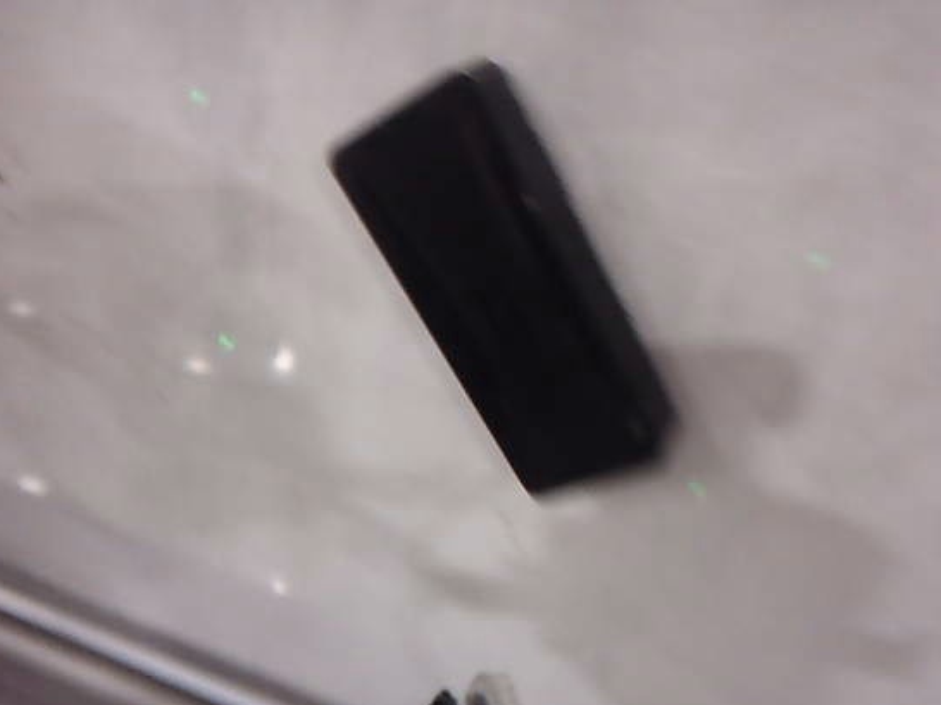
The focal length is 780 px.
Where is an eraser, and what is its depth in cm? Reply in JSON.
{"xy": [500, 276], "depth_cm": 22.7}
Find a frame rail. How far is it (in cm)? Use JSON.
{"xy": [152, 664], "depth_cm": 40.4}
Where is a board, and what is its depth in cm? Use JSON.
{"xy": [859, 257], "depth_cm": 20.6}
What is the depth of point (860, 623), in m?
0.259
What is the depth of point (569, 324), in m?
0.227
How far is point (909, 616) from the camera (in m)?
0.252
